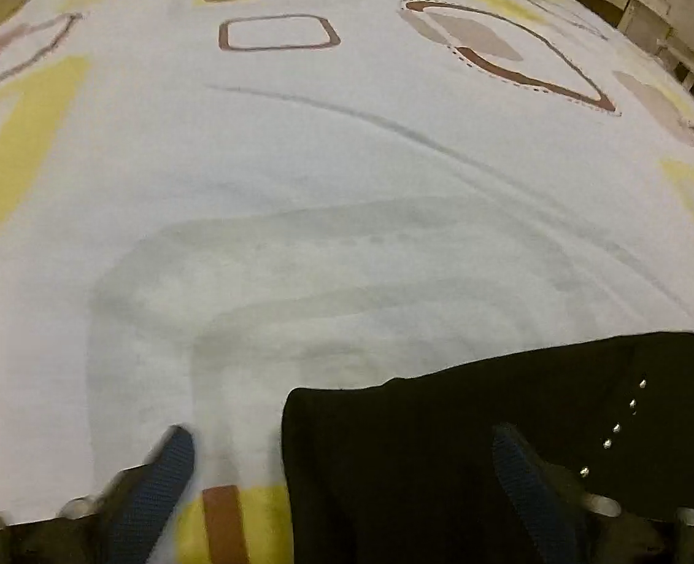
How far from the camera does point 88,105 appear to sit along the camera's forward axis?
0.23 metres

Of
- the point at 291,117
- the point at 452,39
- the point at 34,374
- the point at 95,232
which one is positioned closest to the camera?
the point at 34,374

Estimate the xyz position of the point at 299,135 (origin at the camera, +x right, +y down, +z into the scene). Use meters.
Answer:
(-0.029, -0.089, 0.216)

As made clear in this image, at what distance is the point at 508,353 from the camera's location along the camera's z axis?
15.8 cm

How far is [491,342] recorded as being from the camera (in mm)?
160

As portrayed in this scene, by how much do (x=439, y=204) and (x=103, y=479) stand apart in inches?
8.20

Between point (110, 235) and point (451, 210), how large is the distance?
7.13 inches

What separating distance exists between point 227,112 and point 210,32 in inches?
6.77

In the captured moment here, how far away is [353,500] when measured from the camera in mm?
119

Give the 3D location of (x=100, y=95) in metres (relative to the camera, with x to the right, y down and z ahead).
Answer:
(-0.200, -0.161, 0.234)

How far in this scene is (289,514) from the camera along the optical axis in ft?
0.38

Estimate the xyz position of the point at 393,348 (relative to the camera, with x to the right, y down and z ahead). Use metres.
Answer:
(0.019, 0.027, 0.153)

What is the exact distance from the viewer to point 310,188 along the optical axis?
0.636 ft

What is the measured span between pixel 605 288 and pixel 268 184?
0.20 meters

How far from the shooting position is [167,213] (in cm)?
17.6

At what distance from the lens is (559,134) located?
0.27 metres

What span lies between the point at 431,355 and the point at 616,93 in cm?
54.1

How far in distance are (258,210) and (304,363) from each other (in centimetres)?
8.2

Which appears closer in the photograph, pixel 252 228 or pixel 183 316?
pixel 183 316

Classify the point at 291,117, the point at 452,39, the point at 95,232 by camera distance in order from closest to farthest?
the point at 95,232 → the point at 291,117 → the point at 452,39

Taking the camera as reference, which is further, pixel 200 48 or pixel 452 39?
pixel 452 39

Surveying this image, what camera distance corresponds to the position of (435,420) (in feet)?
0.46
